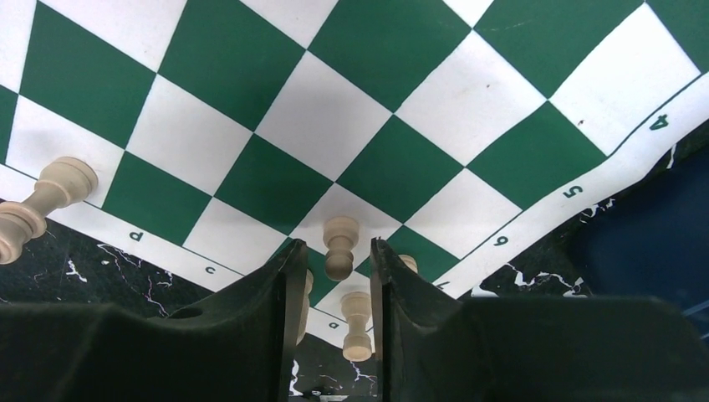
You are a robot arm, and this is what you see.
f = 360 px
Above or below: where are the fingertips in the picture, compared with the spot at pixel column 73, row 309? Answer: In the picture, the fingertips are above the spot at pixel column 73, row 309.
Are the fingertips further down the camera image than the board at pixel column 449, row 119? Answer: Yes.
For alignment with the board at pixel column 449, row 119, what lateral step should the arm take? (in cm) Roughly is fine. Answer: In the left-right direction, the board at pixel column 449, row 119 is displaced from the claw by 4 centimeters right.
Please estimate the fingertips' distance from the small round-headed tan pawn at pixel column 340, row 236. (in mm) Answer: The straight-line distance between the gripper tips and the small round-headed tan pawn at pixel column 340, row 236 is 8 millimeters.
